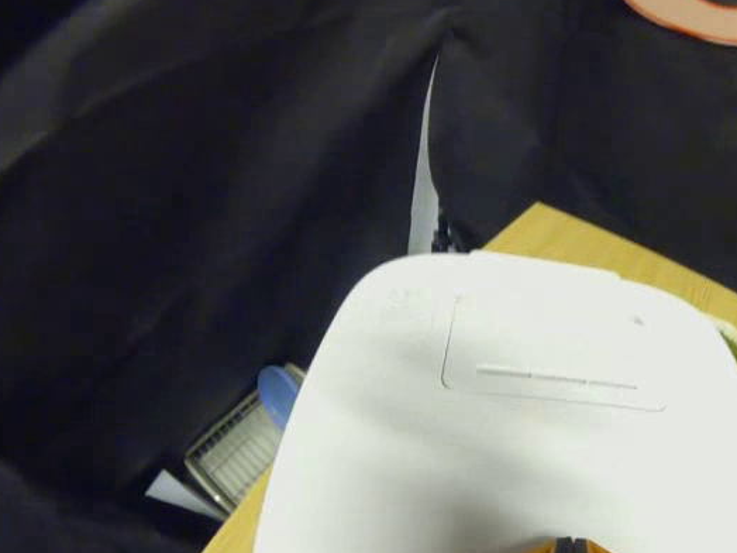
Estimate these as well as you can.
camera to the spot at (340, 385) longer than camera to the spot at (725, 212)?
no

How far into the scene is the spot at (382, 449), counting from the camera?
about 17.4 cm

Which of these is closer to the viewer: the spot at (715, 501) or the spot at (520, 177)?
the spot at (715, 501)

What distance is the spot at (298, 227) from the camera at?
about 85.5 cm

If you stretched a string from the spot at (382, 449) straight to the spot at (340, 385), how long would it be?
about 4.3 cm

Give the 3D distance separating the spot at (725, 212) and the spot at (520, 177).
about 40.4 cm

Depth to the spot at (727, 464), please.
about 13.7 cm

how far is the spot at (727, 464) from the spot at (298, 227) in real life
about 80.2 cm

